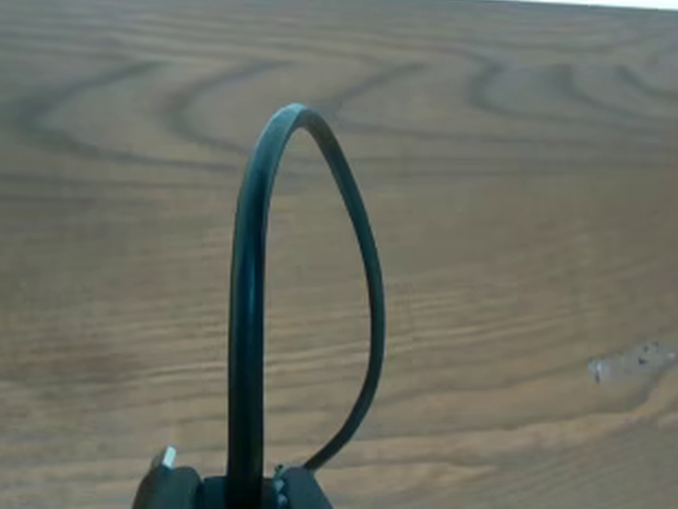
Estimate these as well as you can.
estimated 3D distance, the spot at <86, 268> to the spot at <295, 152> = 15.9 centimeters
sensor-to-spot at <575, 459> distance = 47.3 centimeters
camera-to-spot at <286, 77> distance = 48.4 centimeters
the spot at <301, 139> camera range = 47.1 centimeters
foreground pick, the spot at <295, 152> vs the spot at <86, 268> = The spot at <86, 268>
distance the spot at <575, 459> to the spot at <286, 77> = 31.1 centimeters
